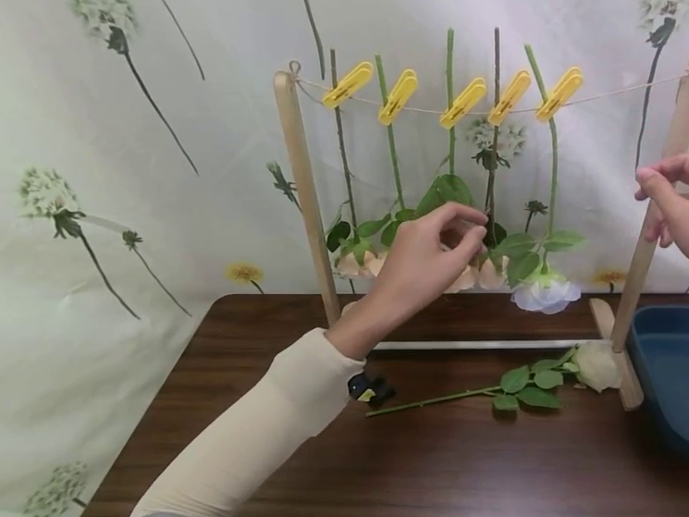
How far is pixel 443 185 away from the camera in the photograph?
1.526 feet

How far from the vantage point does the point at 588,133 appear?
48.7 centimetres

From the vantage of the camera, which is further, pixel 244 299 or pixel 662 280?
pixel 244 299

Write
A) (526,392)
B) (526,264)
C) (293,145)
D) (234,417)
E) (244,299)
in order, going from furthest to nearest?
(244,299), (526,392), (526,264), (293,145), (234,417)

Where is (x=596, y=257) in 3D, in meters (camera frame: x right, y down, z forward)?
(0.381, -0.002, 0.618)

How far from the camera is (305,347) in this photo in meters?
0.382

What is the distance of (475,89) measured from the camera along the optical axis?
379 millimetres

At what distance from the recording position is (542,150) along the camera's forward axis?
0.484 meters

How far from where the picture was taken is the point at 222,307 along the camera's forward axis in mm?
838

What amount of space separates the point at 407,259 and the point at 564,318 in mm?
439

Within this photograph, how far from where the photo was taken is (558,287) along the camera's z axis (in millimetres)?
508

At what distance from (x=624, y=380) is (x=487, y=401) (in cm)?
19.3

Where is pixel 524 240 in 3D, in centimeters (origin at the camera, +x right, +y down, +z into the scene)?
(21.1, -2.4, 49.5)

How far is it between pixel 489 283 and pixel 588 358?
7.49 inches

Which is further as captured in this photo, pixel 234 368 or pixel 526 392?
pixel 234 368

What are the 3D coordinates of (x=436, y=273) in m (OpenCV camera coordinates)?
(0.079, 0.014, 0.377)

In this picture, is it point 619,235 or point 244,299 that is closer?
point 619,235

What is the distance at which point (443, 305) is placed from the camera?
2.326ft

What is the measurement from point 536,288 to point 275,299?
489 mm

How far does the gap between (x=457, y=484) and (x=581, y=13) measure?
1.983ft

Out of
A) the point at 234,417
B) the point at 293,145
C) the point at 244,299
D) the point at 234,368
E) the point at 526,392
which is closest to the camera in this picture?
the point at 234,417

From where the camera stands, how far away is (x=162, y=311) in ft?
2.350

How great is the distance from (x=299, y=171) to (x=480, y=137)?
0.673 feet
